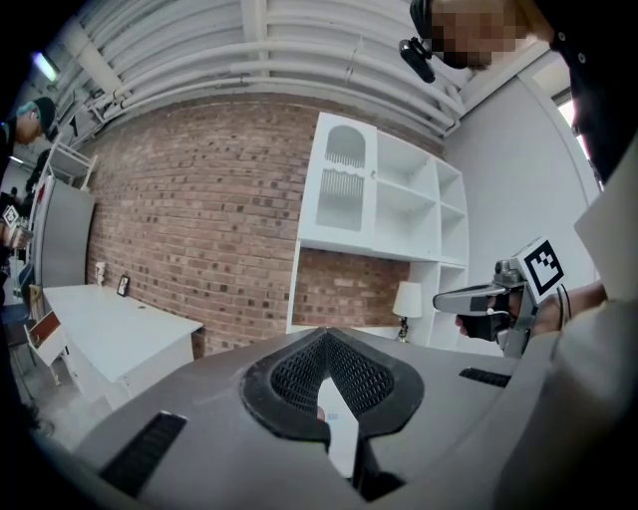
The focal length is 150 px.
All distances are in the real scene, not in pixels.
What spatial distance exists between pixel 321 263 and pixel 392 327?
601mm

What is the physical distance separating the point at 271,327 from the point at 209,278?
46.0 centimetres

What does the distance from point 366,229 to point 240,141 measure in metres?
1.015

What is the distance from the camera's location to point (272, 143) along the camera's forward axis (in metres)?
0.850

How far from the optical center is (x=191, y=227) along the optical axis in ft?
2.433

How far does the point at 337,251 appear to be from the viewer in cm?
83.7

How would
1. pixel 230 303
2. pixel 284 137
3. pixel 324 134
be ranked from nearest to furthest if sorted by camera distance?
pixel 324 134 < pixel 230 303 < pixel 284 137

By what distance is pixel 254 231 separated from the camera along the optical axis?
2.660 ft

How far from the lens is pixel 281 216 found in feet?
2.763

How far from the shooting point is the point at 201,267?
74.4 centimetres

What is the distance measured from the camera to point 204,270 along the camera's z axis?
74.7 cm

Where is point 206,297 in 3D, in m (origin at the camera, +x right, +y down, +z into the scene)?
(-0.683, 0.260, 0.740)

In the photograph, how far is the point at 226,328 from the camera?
0.751m

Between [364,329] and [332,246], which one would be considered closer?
[332,246]

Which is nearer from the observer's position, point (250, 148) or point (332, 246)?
point (332, 246)

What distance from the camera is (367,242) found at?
1.888 ft

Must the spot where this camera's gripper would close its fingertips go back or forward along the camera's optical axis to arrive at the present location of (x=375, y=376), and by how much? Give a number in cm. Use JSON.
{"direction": "back", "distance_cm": 5.2}

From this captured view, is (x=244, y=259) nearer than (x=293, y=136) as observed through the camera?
Yes

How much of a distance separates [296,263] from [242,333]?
2.027 feet

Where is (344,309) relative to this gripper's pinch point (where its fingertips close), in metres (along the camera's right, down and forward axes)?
(0.120, 0.286, 0.763)

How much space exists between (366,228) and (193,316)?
1083 mm

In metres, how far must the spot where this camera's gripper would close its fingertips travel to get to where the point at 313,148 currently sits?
0.673

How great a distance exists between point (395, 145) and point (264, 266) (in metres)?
1.008

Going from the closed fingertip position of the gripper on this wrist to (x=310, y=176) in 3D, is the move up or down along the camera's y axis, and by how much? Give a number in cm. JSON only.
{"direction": "up", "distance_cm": 35.4}

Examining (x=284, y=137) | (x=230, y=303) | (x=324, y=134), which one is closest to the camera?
(x=324, y=134)

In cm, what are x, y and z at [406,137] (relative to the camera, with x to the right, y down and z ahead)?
(73.3, -102.2, 104.3)

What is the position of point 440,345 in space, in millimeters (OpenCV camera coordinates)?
(762, 602, 747)
